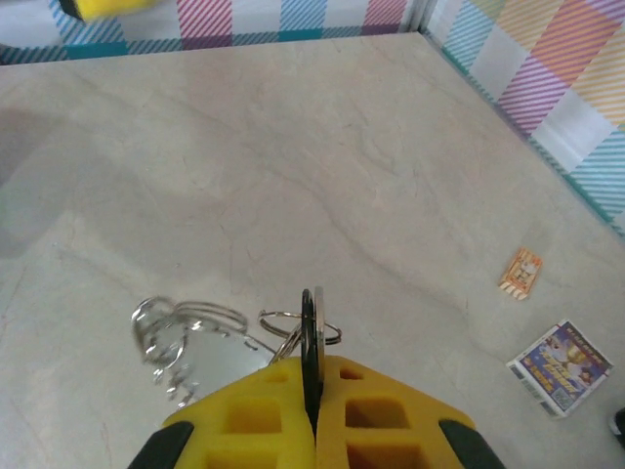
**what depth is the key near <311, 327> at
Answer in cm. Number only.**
7.5

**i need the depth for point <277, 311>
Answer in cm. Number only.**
37.4

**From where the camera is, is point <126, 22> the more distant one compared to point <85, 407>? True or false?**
true

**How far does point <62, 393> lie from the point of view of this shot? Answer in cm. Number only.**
30.6

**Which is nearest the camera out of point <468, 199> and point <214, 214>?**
point <214, 214>

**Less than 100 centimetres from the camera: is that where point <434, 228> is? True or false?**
true

